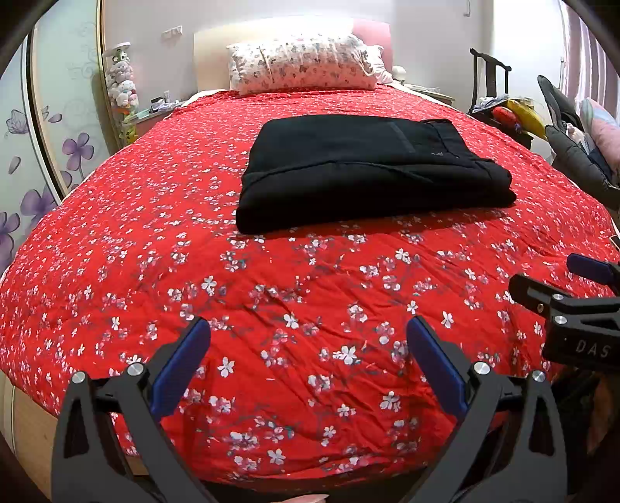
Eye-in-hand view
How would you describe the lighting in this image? Bright and indoor
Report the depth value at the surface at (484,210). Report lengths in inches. 7.6 inches.
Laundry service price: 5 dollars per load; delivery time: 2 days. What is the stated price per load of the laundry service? 5 dollars per load
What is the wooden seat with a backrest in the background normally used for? It is normally used for sitting.
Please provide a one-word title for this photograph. Bedroom
